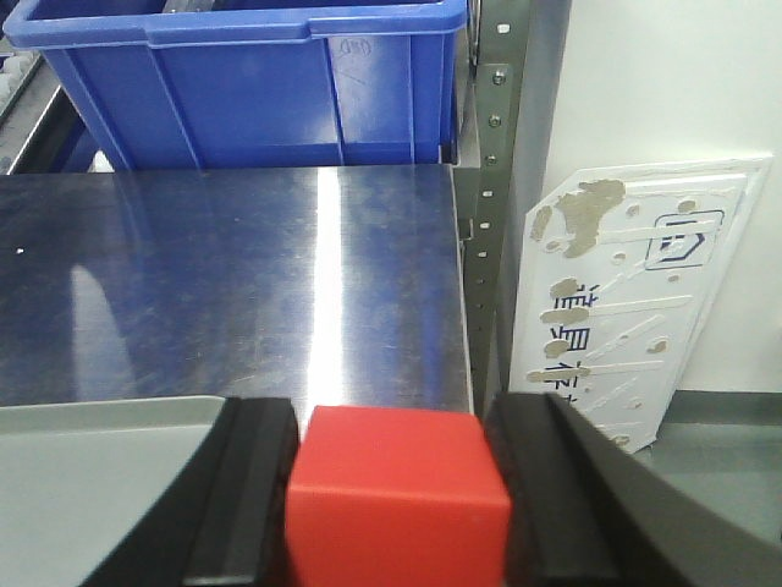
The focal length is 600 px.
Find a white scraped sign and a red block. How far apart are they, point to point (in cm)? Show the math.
White scraped sign: pixel (628, 245), depth ≈ 87.8 cm
Red block: pixel (400, 502), depth ≈ 8.6 cm
Difference across the image ≈ 34.9 cm
Depth difference = 87.8 - 8.6 = 79.2 cm
Straight-line distance = sqrt(difference across the image^2 + depth difference^2) = sqrt(34.9^2 + 79.2^2) = 86.5 cm
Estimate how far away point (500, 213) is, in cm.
77.6
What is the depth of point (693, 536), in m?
0.069
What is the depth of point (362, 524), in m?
0.087
